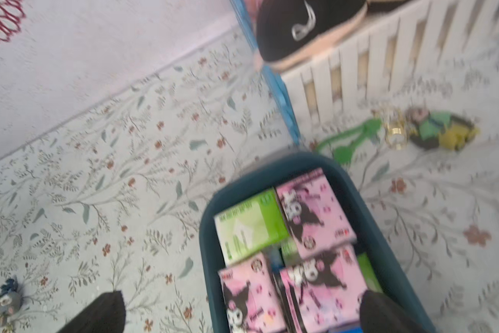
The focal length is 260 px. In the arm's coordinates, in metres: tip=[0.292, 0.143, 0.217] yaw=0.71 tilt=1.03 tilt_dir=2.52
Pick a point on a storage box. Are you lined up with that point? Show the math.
Storage box: pixel (207, 255)
Spot straight below the gripper: (307, 315)
Error right in the image ~ -0.094 m
Error up in the image ~ 0.049 m
Image right, in the arm's axes = (cos(yaw), sin(yaw)) = (cos(0.71), sin(0.71)) = (0.758, 0.652)
Image up, in the arm's axes = (-sin(yaw), cos(yaw)) = (-0.652, 0.758)
Move = error right * image right + error up * image up = -0.094 * (0.758, 0.652) + 0.049 * (-0.652, 0.758) = (-0.103, -0.024) m
Target = tip + move = (0.292, 0.143) + (-0.103, -0.024) = (0.189, 0.119) m
Length of the move = sqrt((-0.103)**2 + (-0.024)**2) = 0.106 m
Lined up (within 0.02 m)? 0.106 >= 0.02, so no
